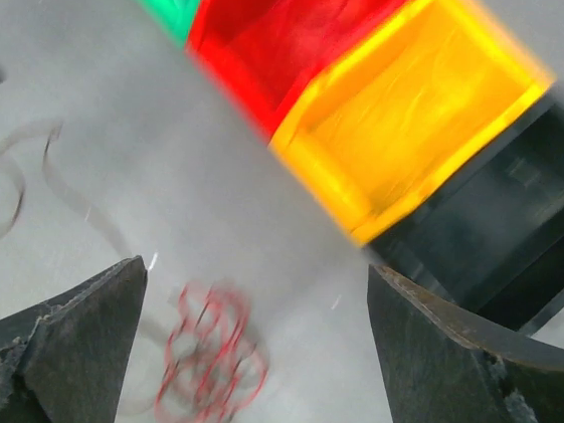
### If the camera swivels sideways, in which direction, right or left, does the yellow bin near [397, 114] get centred before it is lost?
right

### Suppose the planner mirrors the frame horizontally. Which side, left or right, holds the yellow bin near [397, 114]?
left

